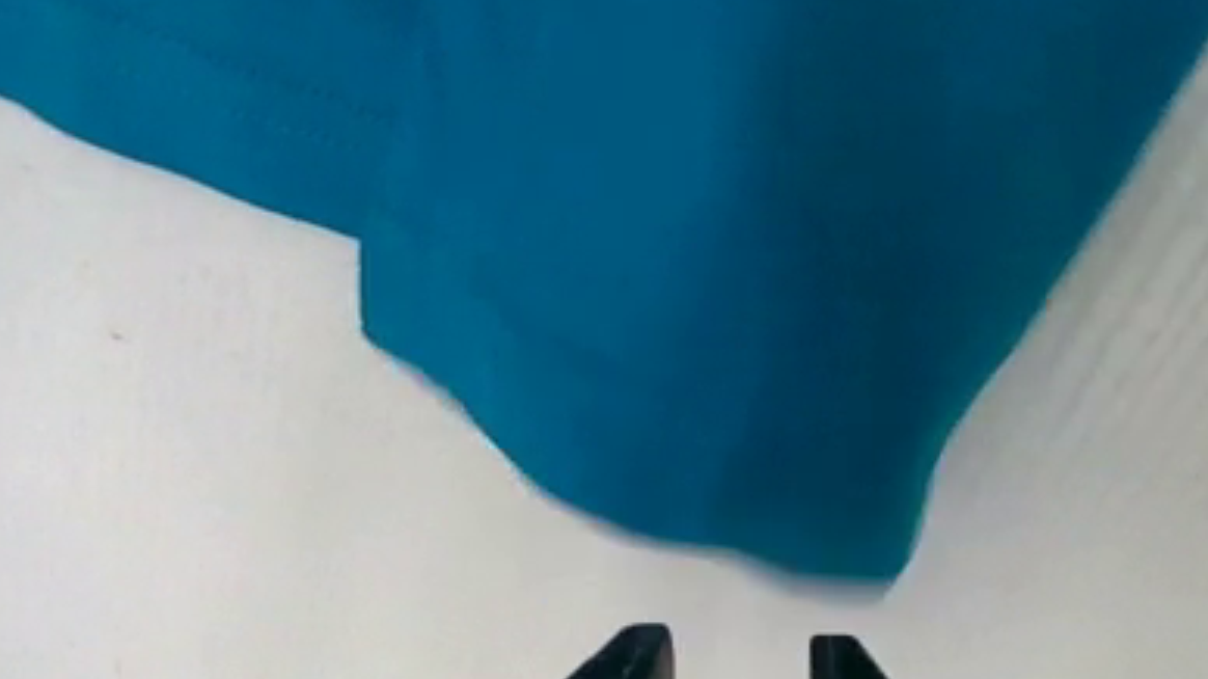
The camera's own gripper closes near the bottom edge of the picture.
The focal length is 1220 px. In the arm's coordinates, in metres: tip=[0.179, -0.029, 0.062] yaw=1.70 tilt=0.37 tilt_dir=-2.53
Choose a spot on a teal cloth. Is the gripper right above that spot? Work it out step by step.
Teal cloth: pixel (717, 85)
Where the gripper would land: (801, 479)
Offset right in the image ≈ -0.011 m
Offset up in the image ≈ 0.058 m
Image right, in the arm's axes = (cos(yaw), sin(yaw)) = (cos(1.70), sin(1.70)) = (-0.129, 0.992)
Image up, in the arm's axes = (-sin(yaw), cos(yaw)) = (-0.992, -0.129)
Move = offset right × image right + offset up × image up = -0.011 × (-0.129, 0.992) + 0.058 × (-0.992, -0.129) = (-0.056, -0.018) m
Target = tip + move = (0.179, -0.029) + (-0.056, -0.018) = (0.123, -0.047) m
Distance to move = √((-0.056)² + (-0.018)²) = 0.059 m
Lined up (within 0.02 m)? 0.059 ≥ 0.02, so no
